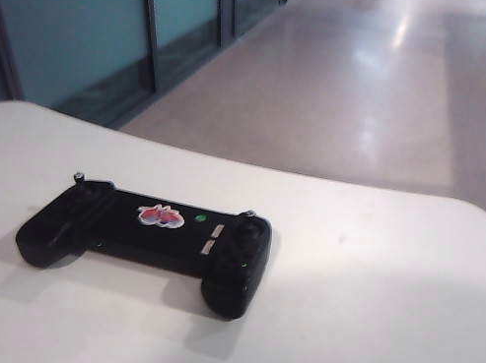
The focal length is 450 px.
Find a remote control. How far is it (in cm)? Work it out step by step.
Location: (221, 248)
Edges: (40, 211), (263, 271)
Size in pixels = sqrt((263 - 40)**2 + (271 - 211)**2) = 231 px
Actual size ~ 21.4 cm
Distance = focal length * actual size / size in pixels = 450 * 21.4 / 231 = 41.7 cm
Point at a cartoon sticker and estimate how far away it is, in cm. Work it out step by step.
Location: (164, 216)
Edges: (139, 212), (182, 218)
Size in pixels = sqrt((182 - 139)**2 + (218 - 212)**2) = 43 px
Actual size ~ 4.3 cm
Distance = focal length * actual size / size in pixels = 450 * 4.3 / 43 = 45.0 cm
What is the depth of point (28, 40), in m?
1.56
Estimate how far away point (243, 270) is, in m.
0.37
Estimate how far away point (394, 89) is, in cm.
282.1
